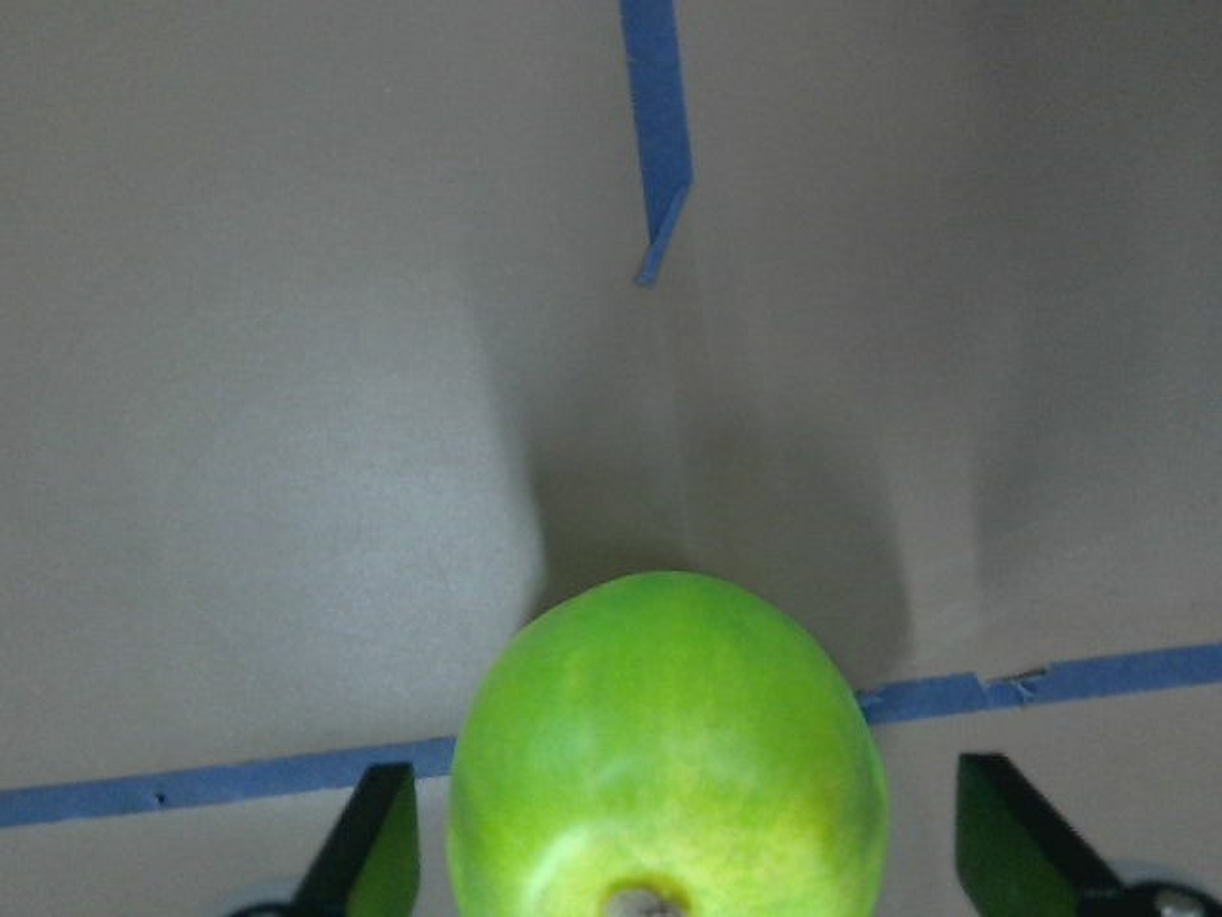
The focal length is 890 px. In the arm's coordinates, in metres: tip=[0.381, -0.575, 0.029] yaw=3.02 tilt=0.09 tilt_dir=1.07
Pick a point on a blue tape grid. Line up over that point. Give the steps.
Blue tape grid: pixel (652, 29)
Spot straight below the gripper: (680, 778)
Error right in the picture ~ -0.003 m
Error up in the picture ~ 0.134 m
Picture right, in the arm's axes = (cos(yaw), sin(yaw)) = (cos(3.02), sin(3.02)) = (-0.993, 0.121)
Picture up, in the arm's axes = (-sin(yaw), cos(yaw)) = (-0.121, -0.993)
Move = error right * picture right + error up * picture up = -0.003 * (-0.993, 0.121) + 0.134 * (-0.121, -0.993) = (-0.013, -0.133) m
Target = tip + move = (0.381, -0.575) + (-0.013, -0.133) = (0.368, -0.708) m
Length of the move = sqrt((-0.013)**2 + (-0.133)**2) = 0.134 m
Lined up to begin with (within 0.02 m)? 0.134 >= 0.02, so no
